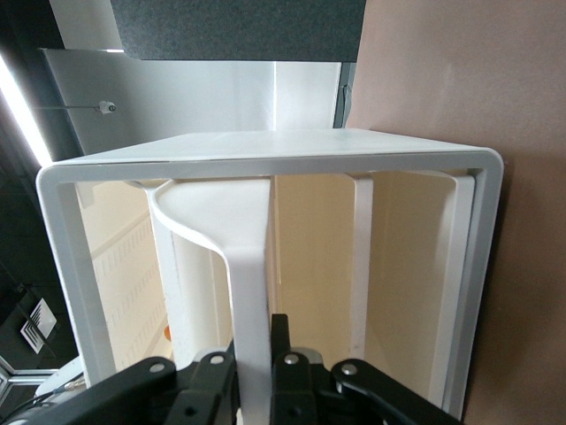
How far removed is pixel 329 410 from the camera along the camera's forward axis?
109 mm

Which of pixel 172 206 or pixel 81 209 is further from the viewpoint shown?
pixel 81 209

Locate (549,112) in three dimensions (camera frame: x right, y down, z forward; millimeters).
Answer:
(147, -58, 190)

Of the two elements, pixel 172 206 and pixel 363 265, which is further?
pixel 363 265

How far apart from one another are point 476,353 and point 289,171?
0.654 ft

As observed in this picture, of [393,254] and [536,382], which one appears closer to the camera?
[536,382]

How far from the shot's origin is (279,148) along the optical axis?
0.24m

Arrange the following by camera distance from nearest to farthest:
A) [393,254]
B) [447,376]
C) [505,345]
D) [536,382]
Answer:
[536,382] → [505,345] → [447,376] → [393,254]

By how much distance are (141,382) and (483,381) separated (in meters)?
0.25

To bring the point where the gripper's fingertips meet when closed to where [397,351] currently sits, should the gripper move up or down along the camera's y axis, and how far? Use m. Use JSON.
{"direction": "down", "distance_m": 0.079}

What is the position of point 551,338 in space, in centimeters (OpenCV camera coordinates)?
(14.7, 6.8, 18.8)

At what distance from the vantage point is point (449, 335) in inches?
10.03

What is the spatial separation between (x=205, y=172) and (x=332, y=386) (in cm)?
14.3

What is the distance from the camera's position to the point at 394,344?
0.36 m

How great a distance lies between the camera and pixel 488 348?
242mm

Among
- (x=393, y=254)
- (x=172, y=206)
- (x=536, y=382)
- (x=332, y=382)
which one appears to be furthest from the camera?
(x=393, y=254)

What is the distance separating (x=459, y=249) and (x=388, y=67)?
304 millimetres

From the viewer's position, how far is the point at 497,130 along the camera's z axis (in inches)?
9.19

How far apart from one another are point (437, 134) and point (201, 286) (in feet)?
0.81

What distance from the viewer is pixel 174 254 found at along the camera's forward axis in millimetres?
228

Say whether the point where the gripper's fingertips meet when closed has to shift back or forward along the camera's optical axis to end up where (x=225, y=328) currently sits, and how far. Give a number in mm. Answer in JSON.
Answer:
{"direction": "forward", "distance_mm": 95}

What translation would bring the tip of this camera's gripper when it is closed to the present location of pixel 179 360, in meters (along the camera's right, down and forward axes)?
(-0.069, 0.046, 0.091)

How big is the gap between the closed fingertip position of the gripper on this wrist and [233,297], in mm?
61

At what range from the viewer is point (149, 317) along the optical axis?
362 mm

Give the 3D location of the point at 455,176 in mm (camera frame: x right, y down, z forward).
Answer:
(111, -26, 223)

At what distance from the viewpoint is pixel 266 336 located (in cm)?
11.7

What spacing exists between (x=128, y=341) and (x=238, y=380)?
231 millimetres
